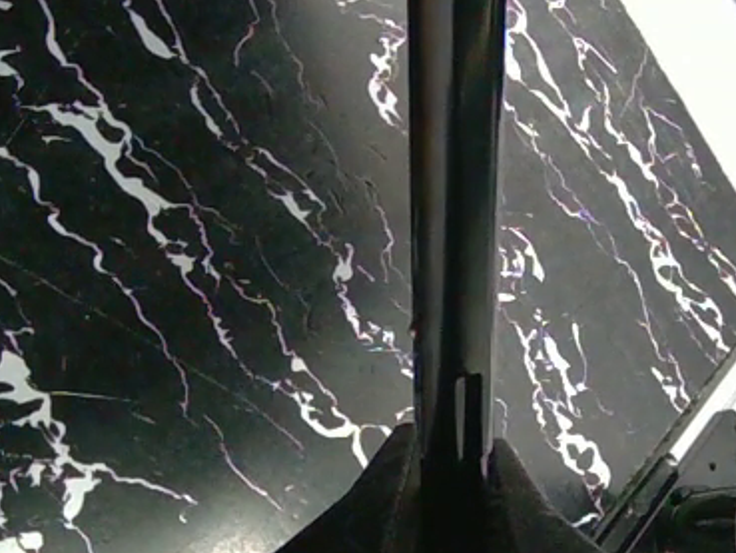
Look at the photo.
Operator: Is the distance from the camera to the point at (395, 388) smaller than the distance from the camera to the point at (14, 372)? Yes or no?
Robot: no
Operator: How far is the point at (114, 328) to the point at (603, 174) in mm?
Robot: 331 mm
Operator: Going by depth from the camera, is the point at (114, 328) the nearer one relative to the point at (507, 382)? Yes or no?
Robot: yes
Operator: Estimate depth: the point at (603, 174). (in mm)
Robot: 560 mm
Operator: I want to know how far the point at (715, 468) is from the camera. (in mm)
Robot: 526 mm
